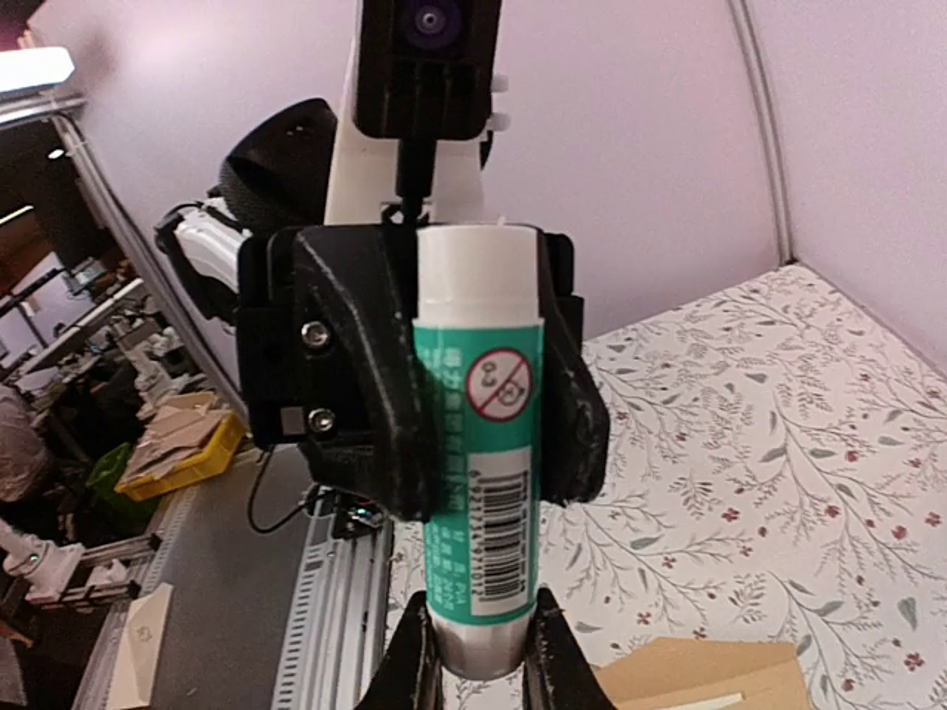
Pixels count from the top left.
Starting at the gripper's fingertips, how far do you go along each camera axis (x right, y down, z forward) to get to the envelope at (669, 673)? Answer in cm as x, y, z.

(15.5, 20.6, 23.5)

